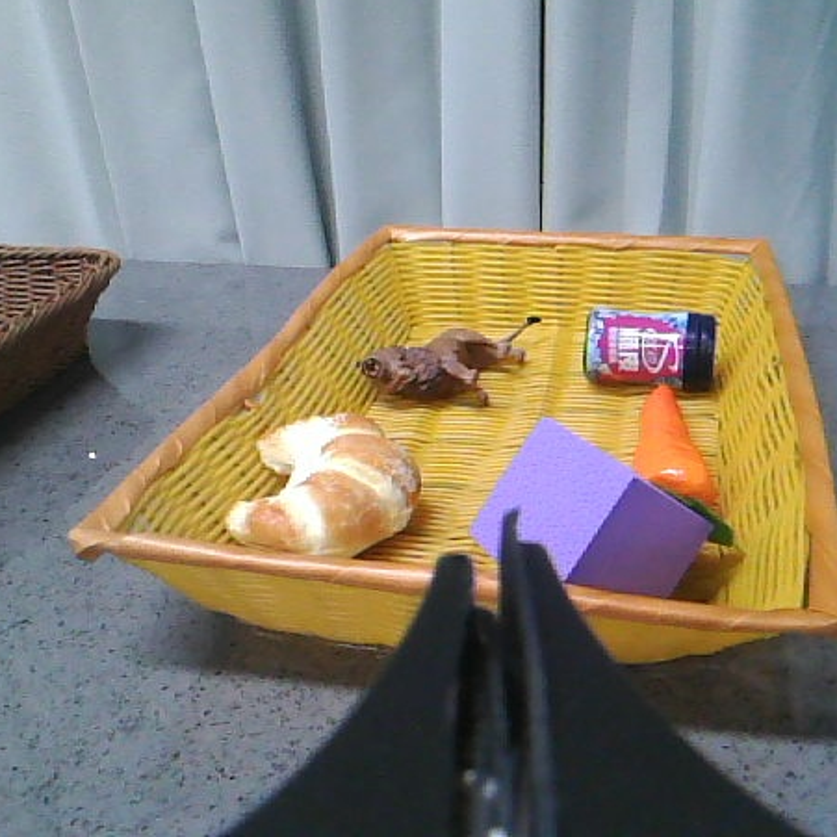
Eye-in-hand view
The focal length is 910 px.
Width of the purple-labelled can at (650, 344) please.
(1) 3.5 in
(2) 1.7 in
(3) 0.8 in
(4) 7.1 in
2
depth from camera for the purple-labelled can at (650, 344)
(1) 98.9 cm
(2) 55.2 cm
2
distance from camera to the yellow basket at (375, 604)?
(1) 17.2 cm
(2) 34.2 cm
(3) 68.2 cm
2
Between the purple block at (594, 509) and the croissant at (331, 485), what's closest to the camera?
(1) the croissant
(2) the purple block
2
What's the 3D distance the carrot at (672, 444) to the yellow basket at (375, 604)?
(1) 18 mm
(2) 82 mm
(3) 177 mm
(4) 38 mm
3
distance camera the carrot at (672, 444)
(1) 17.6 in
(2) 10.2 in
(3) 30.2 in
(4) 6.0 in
1
